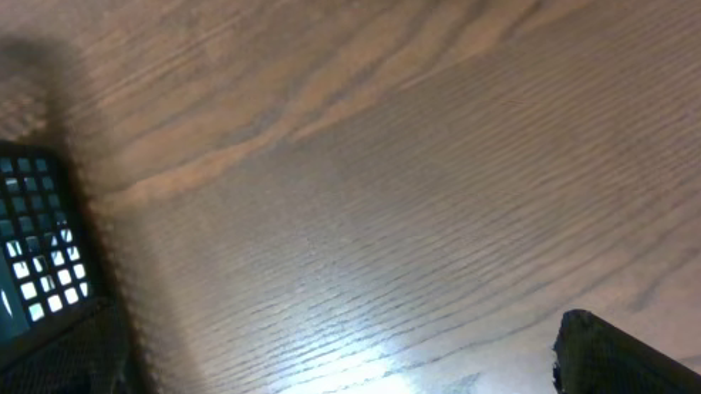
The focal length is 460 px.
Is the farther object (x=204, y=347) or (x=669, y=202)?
(x=204, y=347)

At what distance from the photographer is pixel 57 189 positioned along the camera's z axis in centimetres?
29.7

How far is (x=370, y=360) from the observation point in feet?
0.994

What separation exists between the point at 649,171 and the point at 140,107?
320 mm

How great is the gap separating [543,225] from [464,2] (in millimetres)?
143

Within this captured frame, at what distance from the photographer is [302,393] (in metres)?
0.310

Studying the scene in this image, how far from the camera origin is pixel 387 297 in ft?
0.976

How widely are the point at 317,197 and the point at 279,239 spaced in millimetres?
38

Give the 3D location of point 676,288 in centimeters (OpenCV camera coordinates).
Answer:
(19.1, 5.3, 27.8)

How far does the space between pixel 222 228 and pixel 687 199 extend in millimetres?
283

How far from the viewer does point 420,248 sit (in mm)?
292

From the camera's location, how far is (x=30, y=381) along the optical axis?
6.9cm

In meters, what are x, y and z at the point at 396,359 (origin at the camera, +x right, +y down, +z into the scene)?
(0.029, 0.103, 0.301)

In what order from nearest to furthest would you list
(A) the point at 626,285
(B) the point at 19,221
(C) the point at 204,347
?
(B) the point at 19,221, (A) the point at 626,285, (C) the point at 204,347

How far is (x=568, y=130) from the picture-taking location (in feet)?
0.903

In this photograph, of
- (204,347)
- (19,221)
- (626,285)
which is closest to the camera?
(19,221)

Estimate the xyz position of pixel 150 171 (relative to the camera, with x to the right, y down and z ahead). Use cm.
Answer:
(-13.5, -1.7, 30.6)

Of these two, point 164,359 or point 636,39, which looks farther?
point 164,359

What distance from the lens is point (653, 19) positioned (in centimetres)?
26.4

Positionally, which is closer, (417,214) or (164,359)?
(417,214)

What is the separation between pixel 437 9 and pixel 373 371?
231 millimetres

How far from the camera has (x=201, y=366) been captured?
316 millimetres

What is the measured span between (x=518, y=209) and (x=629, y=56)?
10.9 cm
